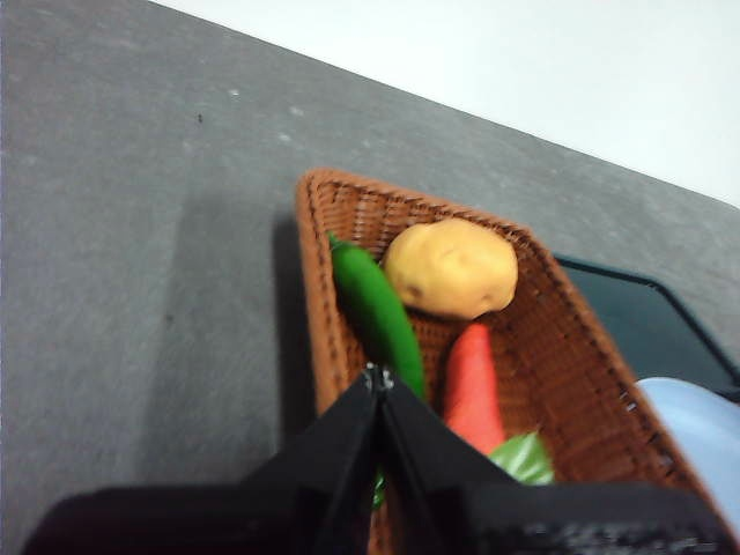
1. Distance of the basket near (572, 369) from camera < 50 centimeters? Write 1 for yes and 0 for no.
1
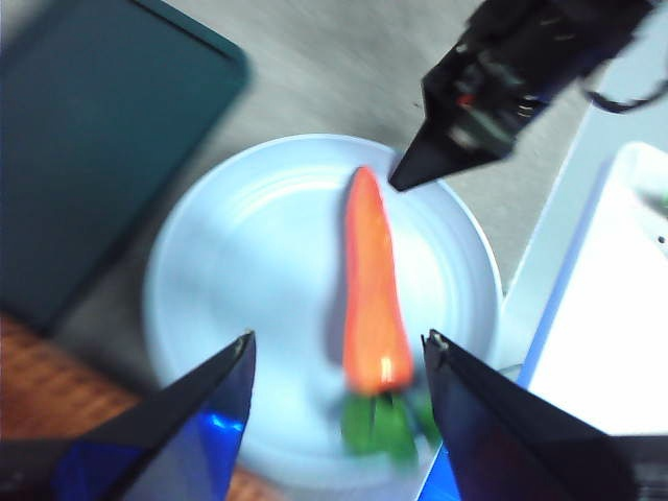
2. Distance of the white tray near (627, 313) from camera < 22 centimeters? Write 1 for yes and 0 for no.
0
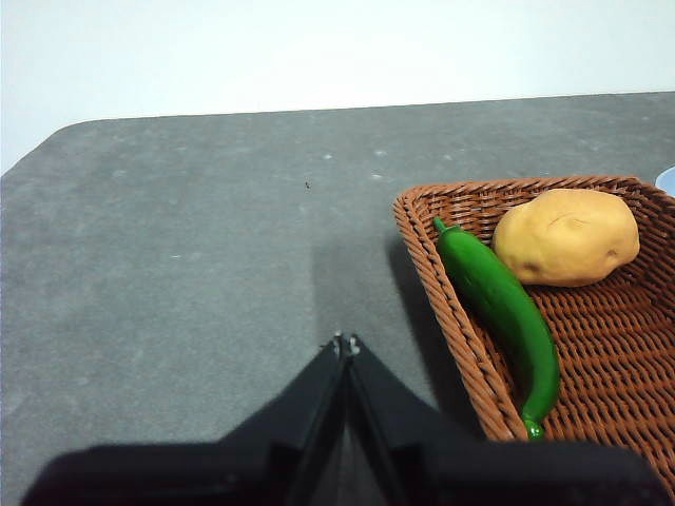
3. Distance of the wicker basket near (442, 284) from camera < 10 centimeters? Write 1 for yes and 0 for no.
0
